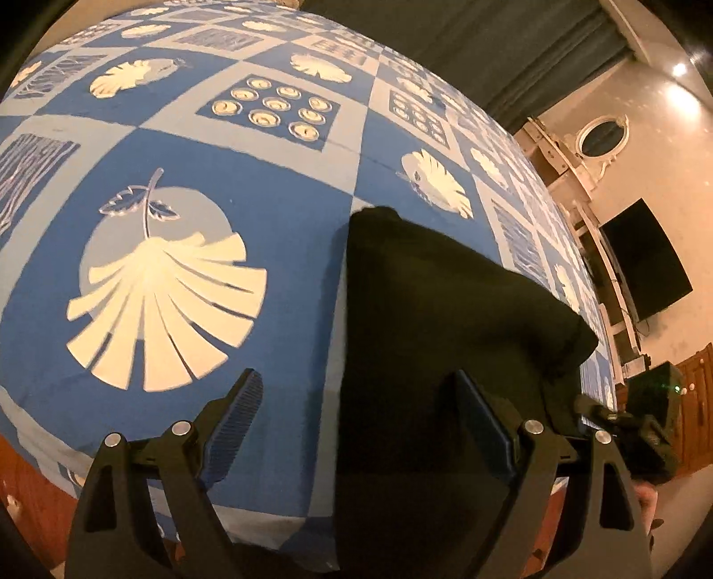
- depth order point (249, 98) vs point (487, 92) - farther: point (487, 92)
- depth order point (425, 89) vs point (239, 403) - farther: point (425, 89)
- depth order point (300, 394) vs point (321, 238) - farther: point (321, 238)
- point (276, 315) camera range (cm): 15.8
